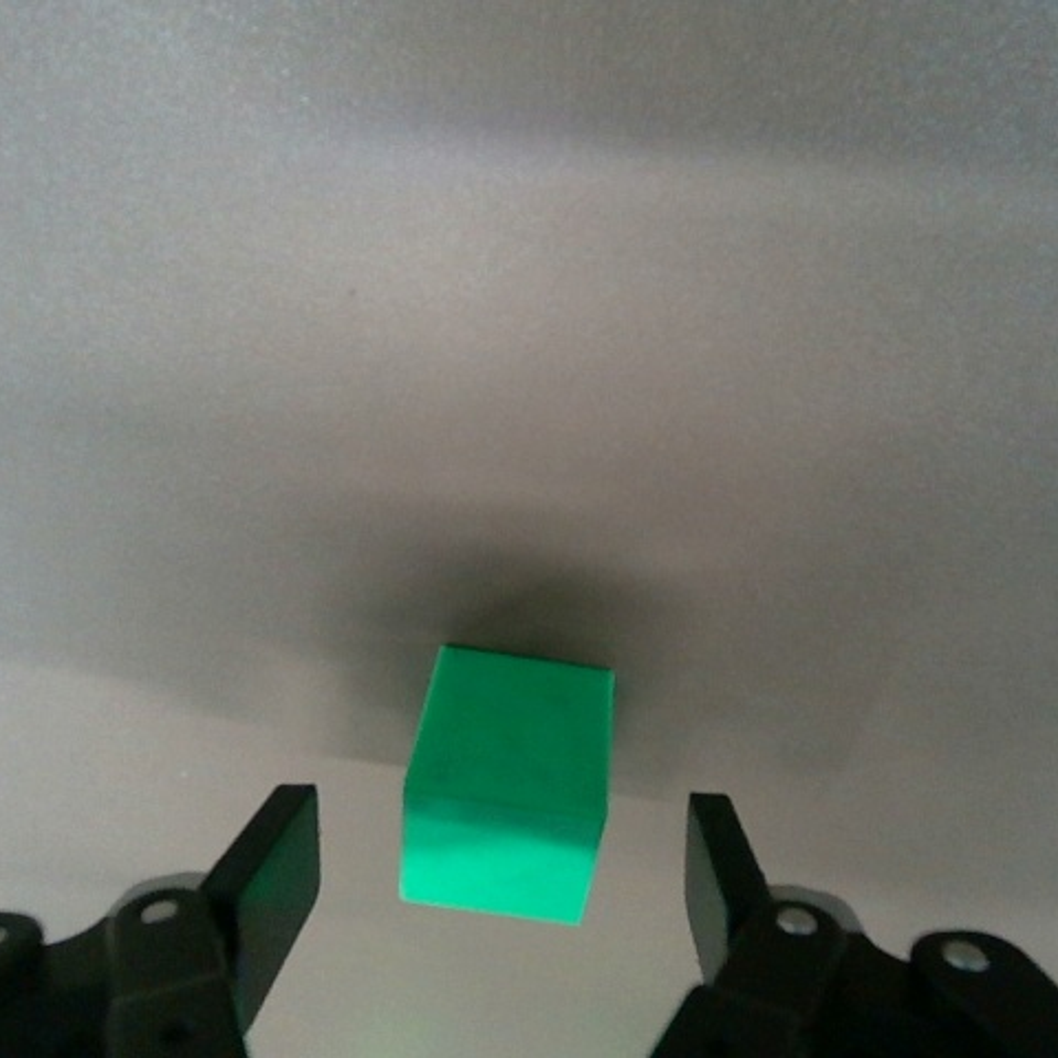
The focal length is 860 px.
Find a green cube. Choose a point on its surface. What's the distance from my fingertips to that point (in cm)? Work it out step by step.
Where the fingertips would meet: at (498, 861), depth ≈ 16.4 cm
Green cube: at (508, 776), depth ≈ 14.7 cm
Ahead = object depth − fingertip depth = 14.7 − 16.4 = -1.7 cm
Right of the fingertips ≈ 0.3 cm
Down from the fingertips ≈ -2.1 cm
Straight-line distance = √(ahead² + right² + down²) = √((-1.7)² + 0.3² + (-2.1)²) = 2.7 cm
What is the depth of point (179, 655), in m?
0.178
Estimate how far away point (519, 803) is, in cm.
14.3
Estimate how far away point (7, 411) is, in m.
0.146
